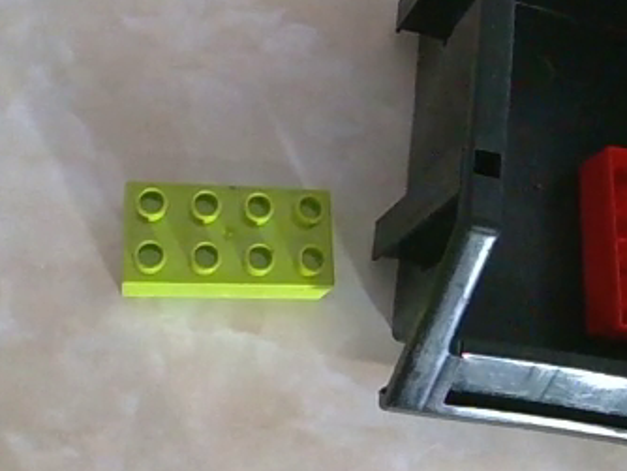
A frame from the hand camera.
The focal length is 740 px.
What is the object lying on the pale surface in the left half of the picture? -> It is a lime green toy building brick with eight studs on top.
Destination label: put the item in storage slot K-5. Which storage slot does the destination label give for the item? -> The label gives storage slot K-5.
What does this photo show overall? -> A lime green toy brick with round studs lies on a pale, mottled beige surface. To its right is part of a black plastic bin, with a red object partly visible inside it.
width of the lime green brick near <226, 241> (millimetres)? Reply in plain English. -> The width across the lime green brick near <226, 241> works out to 34 mm.
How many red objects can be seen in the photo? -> One
